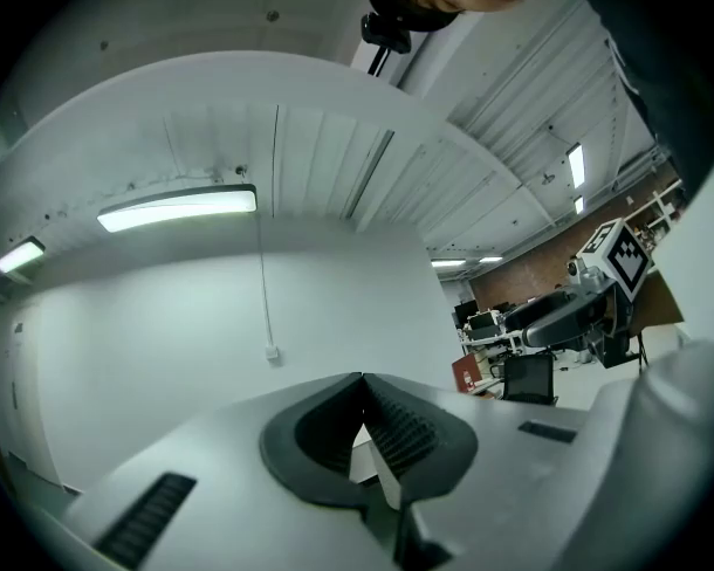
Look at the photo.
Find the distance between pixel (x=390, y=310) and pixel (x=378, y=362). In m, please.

Estimated: 0.527 m.

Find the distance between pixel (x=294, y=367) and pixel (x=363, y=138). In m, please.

Estimated: 1.921 m.

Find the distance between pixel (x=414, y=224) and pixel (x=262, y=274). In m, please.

Estimated: 2.168 m.

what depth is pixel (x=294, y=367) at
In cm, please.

The depth is 125.6 cm.

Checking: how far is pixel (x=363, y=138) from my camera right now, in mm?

Approximately 1199 mm.

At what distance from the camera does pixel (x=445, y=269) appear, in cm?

Its depth is about 471.1 cm.

